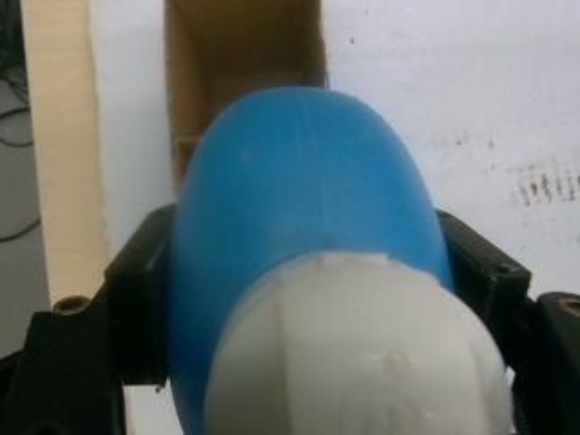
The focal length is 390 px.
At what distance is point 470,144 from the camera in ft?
1.34

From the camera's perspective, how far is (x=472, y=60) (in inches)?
16.16

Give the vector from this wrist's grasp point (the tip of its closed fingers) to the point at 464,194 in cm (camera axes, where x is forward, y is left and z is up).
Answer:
(29.4, -17.3, 3.0)

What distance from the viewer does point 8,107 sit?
109.3cm

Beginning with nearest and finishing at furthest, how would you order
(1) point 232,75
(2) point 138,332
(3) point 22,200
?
1. (2) point 138,332
2. (1) point 232,75
3. (3) point 22,200

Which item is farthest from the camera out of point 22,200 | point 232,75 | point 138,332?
point 22,200

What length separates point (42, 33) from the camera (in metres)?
0.42

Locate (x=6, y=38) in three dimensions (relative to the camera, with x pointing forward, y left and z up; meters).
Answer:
(1.067, 0.819, 0.516)

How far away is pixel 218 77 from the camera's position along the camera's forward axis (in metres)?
0.39

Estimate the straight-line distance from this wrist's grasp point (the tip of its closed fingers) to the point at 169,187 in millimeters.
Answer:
328

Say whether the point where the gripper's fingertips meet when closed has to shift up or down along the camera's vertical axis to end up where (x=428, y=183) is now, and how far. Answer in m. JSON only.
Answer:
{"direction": "up", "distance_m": 0.041}

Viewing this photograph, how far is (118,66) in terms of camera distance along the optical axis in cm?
41.5

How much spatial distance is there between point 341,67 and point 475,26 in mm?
140

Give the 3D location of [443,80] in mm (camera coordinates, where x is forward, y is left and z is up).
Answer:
(410, -154, 139)

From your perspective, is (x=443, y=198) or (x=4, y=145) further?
(x=4, y=145)

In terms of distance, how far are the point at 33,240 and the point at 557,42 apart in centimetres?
124.2

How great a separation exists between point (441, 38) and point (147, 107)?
12.33 inches

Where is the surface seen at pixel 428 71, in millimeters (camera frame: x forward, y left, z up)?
(410, -140, 148)

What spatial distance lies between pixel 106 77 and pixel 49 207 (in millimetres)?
161

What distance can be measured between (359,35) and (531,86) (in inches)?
7.04

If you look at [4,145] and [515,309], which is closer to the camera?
[515,309]

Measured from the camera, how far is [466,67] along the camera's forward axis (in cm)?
41.0

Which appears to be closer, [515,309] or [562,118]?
[515,309]

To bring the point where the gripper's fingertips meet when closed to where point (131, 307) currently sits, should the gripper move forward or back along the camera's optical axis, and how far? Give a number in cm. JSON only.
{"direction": "back", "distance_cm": 4.0}

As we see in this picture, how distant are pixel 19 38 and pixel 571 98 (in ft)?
4.30

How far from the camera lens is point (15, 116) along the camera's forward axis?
1.09m

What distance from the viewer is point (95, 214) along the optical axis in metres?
0.42
